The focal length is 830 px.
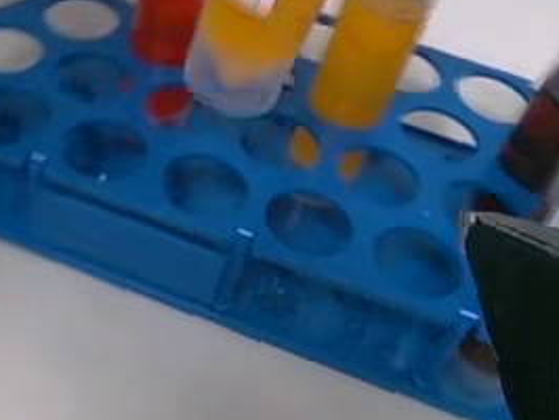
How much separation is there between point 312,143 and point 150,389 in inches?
3.94

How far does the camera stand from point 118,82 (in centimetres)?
29.2

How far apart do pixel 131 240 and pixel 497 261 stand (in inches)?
7.04

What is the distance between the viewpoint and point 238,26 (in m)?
0.244

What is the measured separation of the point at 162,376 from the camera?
26.6cm

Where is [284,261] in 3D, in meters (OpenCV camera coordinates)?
(0.001, 0.015, 0.252)

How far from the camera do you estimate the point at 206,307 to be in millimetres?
278

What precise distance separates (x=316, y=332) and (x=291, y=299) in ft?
0.045

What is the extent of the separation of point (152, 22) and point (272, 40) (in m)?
0.061

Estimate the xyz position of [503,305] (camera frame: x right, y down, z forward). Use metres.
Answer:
(0.025, 0.011, 0.100)

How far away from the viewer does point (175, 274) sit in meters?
0.272

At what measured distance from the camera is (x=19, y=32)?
0.970 feet

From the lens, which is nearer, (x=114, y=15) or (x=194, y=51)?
(x=194, y=51)

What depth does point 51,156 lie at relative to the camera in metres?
0.255

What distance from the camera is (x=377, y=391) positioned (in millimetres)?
284

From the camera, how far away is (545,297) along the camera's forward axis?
0.090 metres

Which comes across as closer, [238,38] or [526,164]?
[238,38]

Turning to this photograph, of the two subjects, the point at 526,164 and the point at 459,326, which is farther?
the point at 526,164

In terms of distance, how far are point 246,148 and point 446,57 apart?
0.104 metres

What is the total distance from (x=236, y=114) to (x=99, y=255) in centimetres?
6.6

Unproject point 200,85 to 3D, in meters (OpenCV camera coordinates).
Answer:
(-0.025, -0.041, 0.269)
